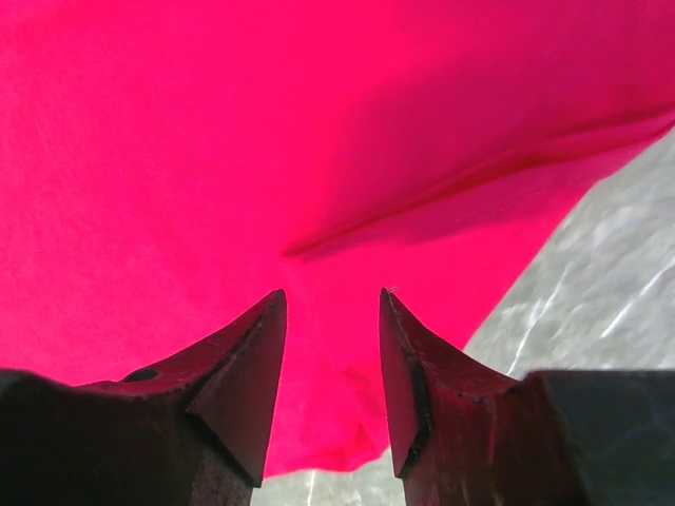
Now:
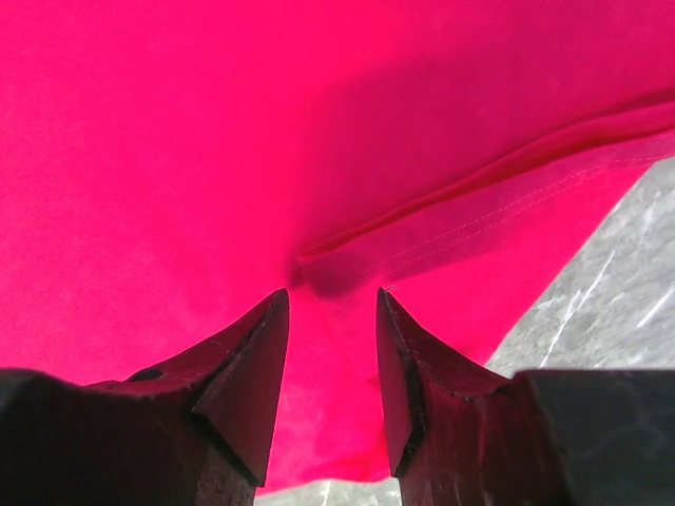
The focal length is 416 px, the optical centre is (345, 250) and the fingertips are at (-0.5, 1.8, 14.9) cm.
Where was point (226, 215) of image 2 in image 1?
[220, 221]
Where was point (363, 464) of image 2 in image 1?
[344, 454]
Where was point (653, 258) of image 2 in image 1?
[609, 271]
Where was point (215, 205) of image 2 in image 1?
[211, 211]
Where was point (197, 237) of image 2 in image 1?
[196, 239]
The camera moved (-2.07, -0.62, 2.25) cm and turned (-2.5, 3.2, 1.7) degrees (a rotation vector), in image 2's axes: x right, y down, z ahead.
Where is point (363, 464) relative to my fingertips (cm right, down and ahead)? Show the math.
In image 1: (344, 454)
Lens distortion: small
With the camera's turn undone = (344, 454) rotated by (2.5, -3.2, -1.7) degrees = (327, 432)
Parallax in x = 327 − 363 = -36 px
Pixels from centre = 327 − 345 = -18 px
Depth = (focal length × move right − pixels from centre × move ahead) / parallax = (416 × (-2.07) − (-18) × 2.25) / (-36) = (-861.12 − (-40.5)) / (-36) = -820.62 / (-36) = 22.8 cm
Right of the camera = (x − centre x) × depth / focal length = (363 − 345) × 22.8 / 416 = 1.0 cm
Down from the camera = (y − centre y) × depth / focal length = (464 − 250) × 22.8 / 416 = 11.7 cm
Offset = (right, down, depth) − fingertips = (1.0, 11.7, 22.8) − (-0.5, 1.8, 14.9) = (1.5, 9.9, 7.9) cm
Between the fingers? no
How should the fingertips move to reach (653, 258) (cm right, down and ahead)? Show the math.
In image 1: (609, 271)
Lens distortion: small
With the camera's turn undone = (609, 271) rotated by (2.5, -3.2, -1.7) degrees = (578, 245)
Parallax in x = 578 − 653 = -75 px
Pixels from centre = 578 − 345 = 233 px
Depth = (focal length × move right − pixels from centre × move ahead) / parallax = (416 × (-2.07) − 233 × 2.25) / (-75) = (-861.12 − 524.25) / (-75) = -1385.37 / (-75) = 18.5 cm
Right of the camera ≈ 13.9 cm
Down from the camera ≈ 0.4 cm
Offset = (right, down, depth) − fingertips = (13.9, 0.4, 18.5) − (-0.5, 1.8, 14.9) = (14.4, -1.4, 3.6) cm
Between the fingers? no
